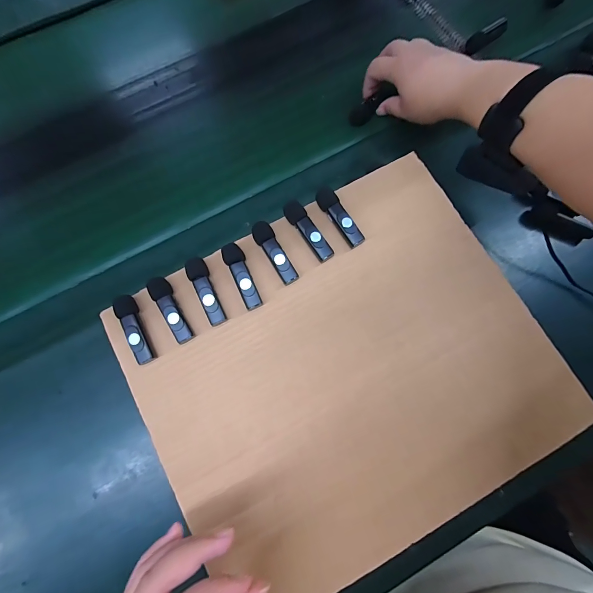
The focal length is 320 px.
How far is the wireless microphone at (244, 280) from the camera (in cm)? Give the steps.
Edges: (226, 244), (258, 307)
Actual size across the view ≈ 6.5 cm
Size in pixels = sqrt((258 - 226)^2 + (307 - 244)^2) = 71 px
Depth = focal length * actual size / size in pixels = 320 * 6.5 / 71 = 29.3 cm
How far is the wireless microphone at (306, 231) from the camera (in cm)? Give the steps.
Edges: (287, 202), (328, 259)
Actual size across the view ≈ 6.6 cm
Size in pixels = sqrt((328 - 287)^2 + (259 - 202)^2) = 70 px
Depth = focal length * actual size / size in pixels = 320 * 6.6 / 70 = 30.2 cm
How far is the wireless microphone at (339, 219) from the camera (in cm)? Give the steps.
Edges: (320, 189), (358, 245)
Actual size across the view ≈ 6.5 cm
Size in pixels = sqrt((358 - 320)^2 + (245 - 189)^2) = 68 px
Depth = focal length * actual size / size in pixels = 320 * 6.5 / 68 = 30.6 cm
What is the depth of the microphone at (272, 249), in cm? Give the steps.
Edges: (256, 222), (291, 283)
Actual size across the view ≈ 6.6 cm
Size in pixels = sqrt((291 - 256)^2 + (283 - 222)^2) = 70 px
Depth = focal length * actual size / size in pixels = 320 * 6.6 / 70 = 30.2 cm
